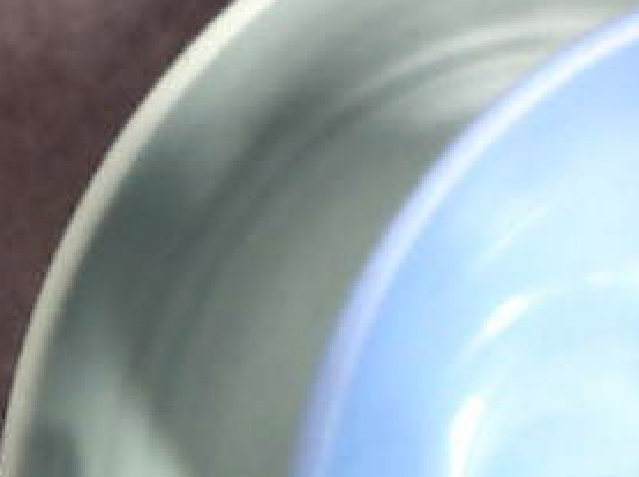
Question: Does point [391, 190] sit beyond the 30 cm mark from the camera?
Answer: No

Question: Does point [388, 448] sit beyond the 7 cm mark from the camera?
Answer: Yes

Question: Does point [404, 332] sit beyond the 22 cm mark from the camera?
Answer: No

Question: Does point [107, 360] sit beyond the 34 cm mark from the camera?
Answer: No

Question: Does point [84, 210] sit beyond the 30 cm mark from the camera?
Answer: No

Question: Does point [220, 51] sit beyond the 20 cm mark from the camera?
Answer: No

